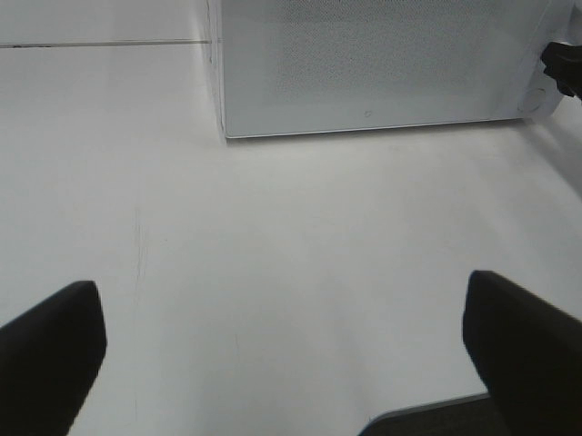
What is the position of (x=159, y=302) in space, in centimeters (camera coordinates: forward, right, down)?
(40.1, -11.5, 9.3)

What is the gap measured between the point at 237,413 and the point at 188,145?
0.31 meters

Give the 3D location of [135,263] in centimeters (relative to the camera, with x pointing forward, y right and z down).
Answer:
(42.7, -14.5, 6.2)

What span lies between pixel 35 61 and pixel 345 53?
452 millimetres

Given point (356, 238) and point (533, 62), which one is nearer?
point (356, 238)

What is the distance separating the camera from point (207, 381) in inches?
14.09

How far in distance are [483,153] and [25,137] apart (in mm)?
555

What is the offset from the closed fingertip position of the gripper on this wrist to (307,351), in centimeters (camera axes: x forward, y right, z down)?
(25.8, 1.6, 9.8)

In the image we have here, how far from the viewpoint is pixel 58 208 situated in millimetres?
466

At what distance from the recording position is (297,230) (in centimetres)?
46.5

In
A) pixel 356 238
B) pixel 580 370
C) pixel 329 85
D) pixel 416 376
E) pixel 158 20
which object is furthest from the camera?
pixel 158 20

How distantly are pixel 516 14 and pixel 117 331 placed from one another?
19.82 inches

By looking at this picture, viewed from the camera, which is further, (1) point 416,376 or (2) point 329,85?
(2) point 329,85

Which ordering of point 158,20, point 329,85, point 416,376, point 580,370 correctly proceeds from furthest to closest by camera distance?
point 158,20 > point 329,85 > point 416,376 > point 580,370

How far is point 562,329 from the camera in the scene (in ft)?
0.29

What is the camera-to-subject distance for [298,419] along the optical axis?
0.34 m

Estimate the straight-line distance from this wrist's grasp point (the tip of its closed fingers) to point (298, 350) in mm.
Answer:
277

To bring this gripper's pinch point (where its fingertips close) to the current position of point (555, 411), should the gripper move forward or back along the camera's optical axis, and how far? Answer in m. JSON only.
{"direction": "back", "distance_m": 0.034}

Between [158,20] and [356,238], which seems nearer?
[356,238]

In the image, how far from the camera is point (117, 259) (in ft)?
1.41

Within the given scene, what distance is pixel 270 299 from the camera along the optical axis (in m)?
0.41

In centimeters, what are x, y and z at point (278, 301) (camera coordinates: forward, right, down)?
(41.0, -1.0, 9.4)

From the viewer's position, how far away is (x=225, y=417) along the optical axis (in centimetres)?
34.1

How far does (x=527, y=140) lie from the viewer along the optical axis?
0.59 metres

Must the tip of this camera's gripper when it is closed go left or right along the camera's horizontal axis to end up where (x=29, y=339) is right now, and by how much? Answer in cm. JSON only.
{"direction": "left", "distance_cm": 5.1}

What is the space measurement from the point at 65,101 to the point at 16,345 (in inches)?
22.61

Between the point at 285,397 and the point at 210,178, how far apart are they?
0.25 meters
